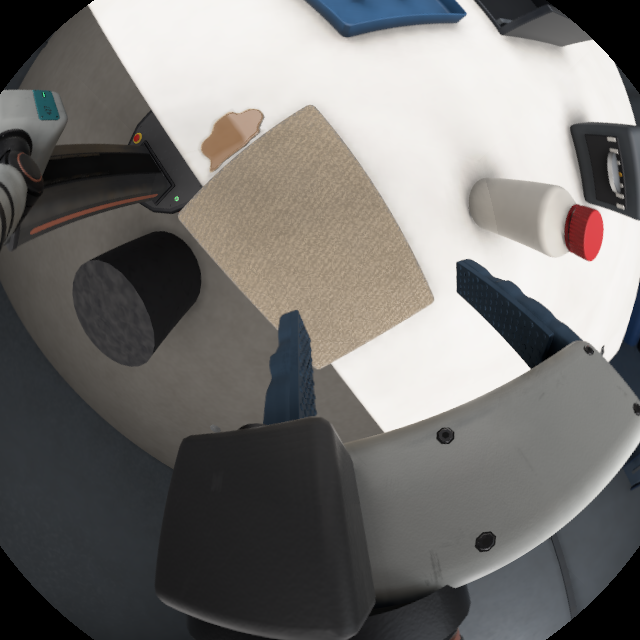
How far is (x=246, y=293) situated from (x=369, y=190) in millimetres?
166

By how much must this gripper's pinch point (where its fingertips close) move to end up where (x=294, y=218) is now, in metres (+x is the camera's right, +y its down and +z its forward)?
(-0.016, -0.099, 0.074)

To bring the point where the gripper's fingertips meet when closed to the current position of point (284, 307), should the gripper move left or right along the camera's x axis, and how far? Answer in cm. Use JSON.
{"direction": "left", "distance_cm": 3.1}

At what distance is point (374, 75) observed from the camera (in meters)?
0.141

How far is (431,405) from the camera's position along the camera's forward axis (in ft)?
1.273

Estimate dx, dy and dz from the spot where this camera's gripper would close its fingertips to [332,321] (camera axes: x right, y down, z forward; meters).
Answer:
(0.023, 0.000, 0.134)

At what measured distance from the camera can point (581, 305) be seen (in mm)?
288

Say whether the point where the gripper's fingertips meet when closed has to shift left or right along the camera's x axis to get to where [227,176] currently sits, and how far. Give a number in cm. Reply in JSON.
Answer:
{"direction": "left", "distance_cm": 8.0}

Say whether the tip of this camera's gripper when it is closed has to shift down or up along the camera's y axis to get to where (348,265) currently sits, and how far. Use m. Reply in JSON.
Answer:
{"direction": "up", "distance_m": 0.058}

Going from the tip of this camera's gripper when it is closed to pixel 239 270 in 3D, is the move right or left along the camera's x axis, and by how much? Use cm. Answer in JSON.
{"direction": "left", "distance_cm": 7.6}

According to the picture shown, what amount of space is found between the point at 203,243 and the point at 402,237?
0.678 feet

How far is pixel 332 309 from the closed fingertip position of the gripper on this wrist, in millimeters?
129

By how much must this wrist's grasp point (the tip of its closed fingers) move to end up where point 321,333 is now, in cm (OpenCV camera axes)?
(1.0, 1.4, 14.2)

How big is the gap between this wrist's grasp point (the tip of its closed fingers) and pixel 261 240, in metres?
0.126

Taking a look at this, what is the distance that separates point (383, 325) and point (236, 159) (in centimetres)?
24.2

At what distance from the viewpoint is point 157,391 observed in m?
1.575

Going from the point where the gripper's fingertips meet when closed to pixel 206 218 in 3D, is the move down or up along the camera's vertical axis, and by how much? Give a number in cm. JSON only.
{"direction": "up", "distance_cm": 10.4}

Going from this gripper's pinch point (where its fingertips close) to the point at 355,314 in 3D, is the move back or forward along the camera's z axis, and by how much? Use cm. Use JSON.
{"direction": "forward", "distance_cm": 13.0}

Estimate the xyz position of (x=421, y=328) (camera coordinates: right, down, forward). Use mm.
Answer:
(136, 11, 297)

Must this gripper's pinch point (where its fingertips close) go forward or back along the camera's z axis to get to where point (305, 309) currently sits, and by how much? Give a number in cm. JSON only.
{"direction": "forward", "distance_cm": 12.5}
